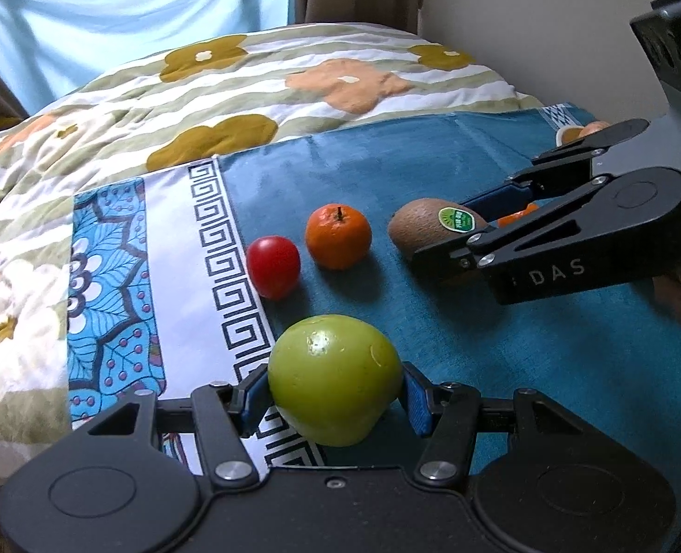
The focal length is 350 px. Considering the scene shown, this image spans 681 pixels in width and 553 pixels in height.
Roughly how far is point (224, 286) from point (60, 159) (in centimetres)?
73.8

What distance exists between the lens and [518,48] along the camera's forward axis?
2.818 feet

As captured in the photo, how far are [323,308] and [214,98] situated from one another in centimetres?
70.7

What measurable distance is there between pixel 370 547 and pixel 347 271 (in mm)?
173

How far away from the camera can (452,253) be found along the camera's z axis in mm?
164

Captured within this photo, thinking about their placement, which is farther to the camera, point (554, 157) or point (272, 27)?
point (272, 27)

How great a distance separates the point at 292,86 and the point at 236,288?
0.682 m

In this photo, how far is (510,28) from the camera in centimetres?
83.7

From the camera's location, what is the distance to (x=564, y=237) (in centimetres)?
10.4

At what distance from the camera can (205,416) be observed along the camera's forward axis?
8.3 centimetres

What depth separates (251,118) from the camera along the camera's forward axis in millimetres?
624

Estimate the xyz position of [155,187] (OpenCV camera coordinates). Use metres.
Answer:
(-0.148, -0.073, 0.244)

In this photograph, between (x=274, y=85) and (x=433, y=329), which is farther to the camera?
(x=274, y=85)

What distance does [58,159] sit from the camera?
567 mm

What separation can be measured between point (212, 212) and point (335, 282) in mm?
103

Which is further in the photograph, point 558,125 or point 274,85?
point 274,85

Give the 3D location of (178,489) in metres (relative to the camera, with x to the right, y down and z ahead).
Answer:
(-0.030, 0.039, 0.050)

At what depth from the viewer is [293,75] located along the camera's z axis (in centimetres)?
74.7

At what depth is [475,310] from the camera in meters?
0.198

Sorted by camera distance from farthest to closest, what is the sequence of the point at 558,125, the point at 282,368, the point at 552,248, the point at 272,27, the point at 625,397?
the point at 272,27, the point at 558,125, the point at 625,397, the point at 282,368, the point at 552,248

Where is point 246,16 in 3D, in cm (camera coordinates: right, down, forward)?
(-38.7, -110.4, 111.4)

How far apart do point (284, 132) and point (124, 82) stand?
0.645 m

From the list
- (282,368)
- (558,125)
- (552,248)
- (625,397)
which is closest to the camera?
(552,248)
